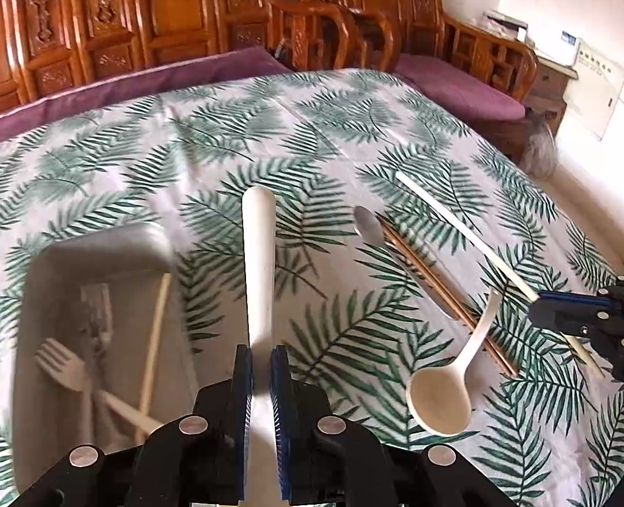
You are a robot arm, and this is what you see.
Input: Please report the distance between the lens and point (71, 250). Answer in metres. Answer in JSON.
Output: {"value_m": 0.236}
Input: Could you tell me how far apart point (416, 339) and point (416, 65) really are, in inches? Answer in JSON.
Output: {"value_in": 45.3}
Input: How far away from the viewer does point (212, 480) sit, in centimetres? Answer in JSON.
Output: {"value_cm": 6.4}
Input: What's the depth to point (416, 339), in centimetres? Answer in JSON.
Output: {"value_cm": 27.1}
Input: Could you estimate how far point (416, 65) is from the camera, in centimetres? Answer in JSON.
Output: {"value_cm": 110.3}
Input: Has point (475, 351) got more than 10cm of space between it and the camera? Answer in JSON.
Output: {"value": true}
